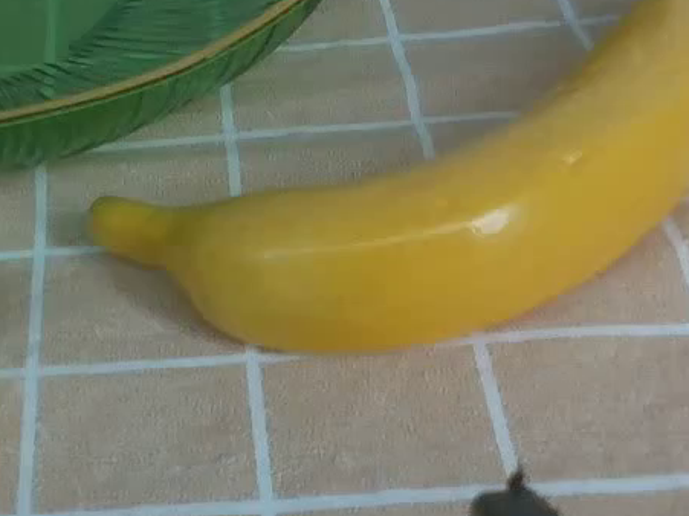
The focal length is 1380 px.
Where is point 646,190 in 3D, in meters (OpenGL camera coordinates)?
(0.061, 0.014, -0.300)

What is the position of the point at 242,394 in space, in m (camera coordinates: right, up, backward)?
(-0.021, -0.029, -0.292)

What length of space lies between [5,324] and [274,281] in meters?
0.067

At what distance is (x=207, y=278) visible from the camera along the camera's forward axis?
0.291m

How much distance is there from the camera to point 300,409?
0.948ft

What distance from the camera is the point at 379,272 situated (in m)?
0.281

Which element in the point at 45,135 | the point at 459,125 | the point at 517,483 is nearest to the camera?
the point at 517,483

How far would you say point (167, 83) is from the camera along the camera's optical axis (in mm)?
316

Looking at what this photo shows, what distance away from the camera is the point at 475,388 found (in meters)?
0.294

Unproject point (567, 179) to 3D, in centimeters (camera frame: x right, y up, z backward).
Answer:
(4.4, 1.6, -29.1)

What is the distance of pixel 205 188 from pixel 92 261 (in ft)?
0.119

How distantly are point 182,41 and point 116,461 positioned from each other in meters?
0.146

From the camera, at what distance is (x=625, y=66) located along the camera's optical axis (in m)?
0.316

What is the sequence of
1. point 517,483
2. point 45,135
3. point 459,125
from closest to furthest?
1. point 517,483
2. point 45,135
3. point 459,125

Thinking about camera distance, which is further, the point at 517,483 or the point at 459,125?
the point at 459,125

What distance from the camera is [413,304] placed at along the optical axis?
28.6 centimetres

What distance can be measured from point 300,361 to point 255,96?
9.7 centimetres

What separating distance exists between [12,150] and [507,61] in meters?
0.138

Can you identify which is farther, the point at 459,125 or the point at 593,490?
the point at 459,125

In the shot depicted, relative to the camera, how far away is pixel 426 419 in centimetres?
28.8

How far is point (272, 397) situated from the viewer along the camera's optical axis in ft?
0.957

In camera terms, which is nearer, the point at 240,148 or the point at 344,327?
the point at 344,327

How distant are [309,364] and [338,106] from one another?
93mm
